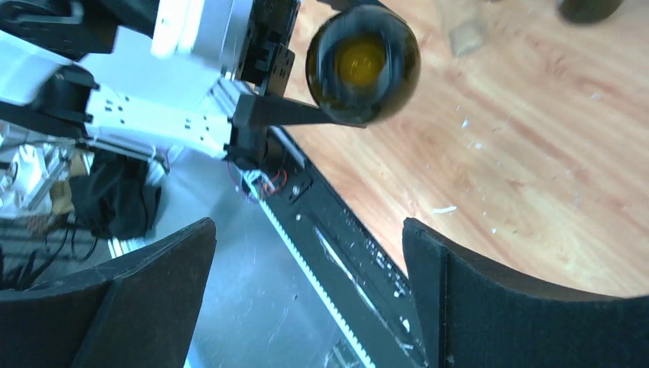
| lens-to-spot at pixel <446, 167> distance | 19.9 in. |
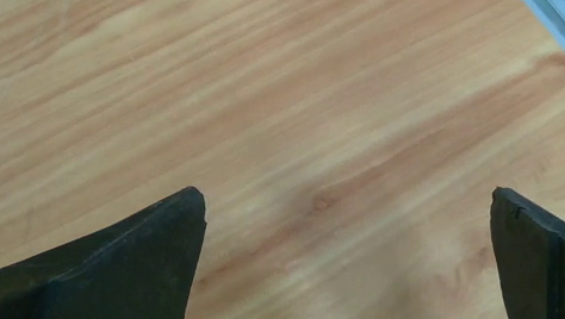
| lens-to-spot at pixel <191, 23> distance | 9.4 in. |
